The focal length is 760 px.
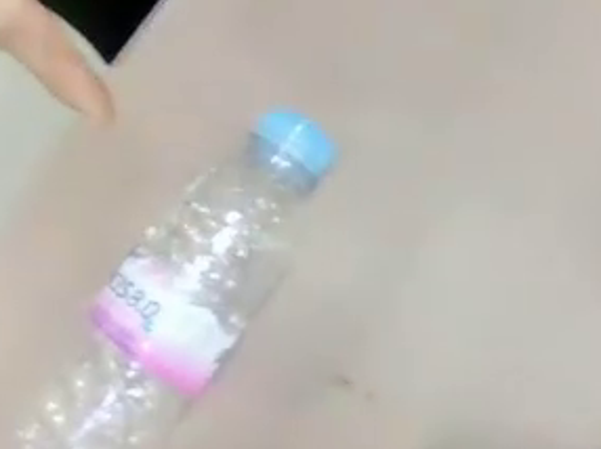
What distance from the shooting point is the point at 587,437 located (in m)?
0.30

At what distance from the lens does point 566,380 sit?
0.30 meters

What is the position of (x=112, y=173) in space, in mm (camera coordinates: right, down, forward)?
(-85, -24, 340)

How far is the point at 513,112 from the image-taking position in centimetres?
33.0

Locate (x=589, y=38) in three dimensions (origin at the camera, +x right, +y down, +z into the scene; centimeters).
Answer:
(13.5, -9.0, 33.5)

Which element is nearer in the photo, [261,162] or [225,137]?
[261,162]

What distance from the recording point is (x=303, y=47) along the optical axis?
346 mm

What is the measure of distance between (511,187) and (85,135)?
19.5 centimetres

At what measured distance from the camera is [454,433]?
0.30 meters

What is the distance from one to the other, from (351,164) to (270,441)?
4.87 inches

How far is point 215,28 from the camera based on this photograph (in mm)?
352

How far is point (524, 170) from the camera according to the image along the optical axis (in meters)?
0.32

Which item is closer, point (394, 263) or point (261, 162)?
point (261, 162)

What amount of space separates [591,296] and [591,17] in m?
0.13

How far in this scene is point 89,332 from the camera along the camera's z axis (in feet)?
1.06

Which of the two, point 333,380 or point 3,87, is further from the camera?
point 3,87

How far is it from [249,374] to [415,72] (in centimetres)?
15.3

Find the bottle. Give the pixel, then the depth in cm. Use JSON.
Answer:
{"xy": [177, 313], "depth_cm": 27.1}
